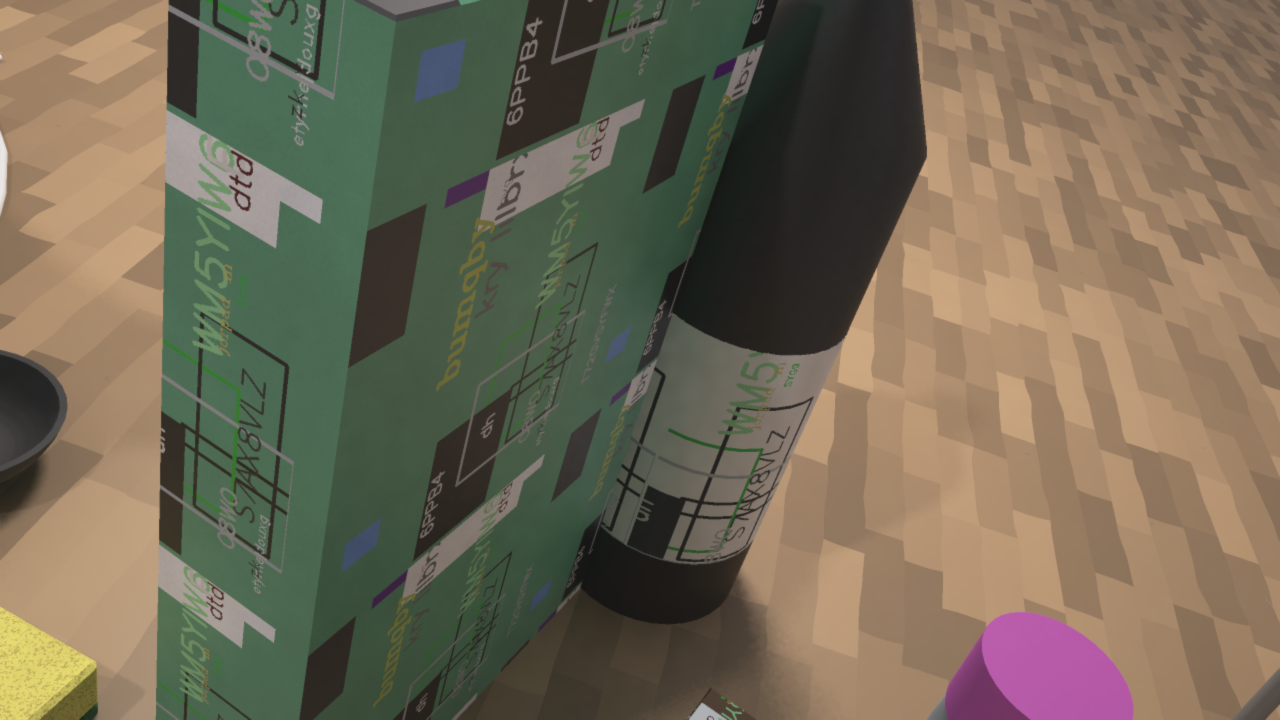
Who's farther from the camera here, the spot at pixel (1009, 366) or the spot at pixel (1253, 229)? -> The spot at pixel (1253, 229).
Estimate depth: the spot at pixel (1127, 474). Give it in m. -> 0.70 m.
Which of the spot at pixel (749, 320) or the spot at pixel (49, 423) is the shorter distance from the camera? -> The spot at pixel (749, 320).
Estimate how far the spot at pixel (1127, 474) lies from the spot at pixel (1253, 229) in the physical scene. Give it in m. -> 0.56 m.
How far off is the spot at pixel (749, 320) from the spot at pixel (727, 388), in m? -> 0.03 m.
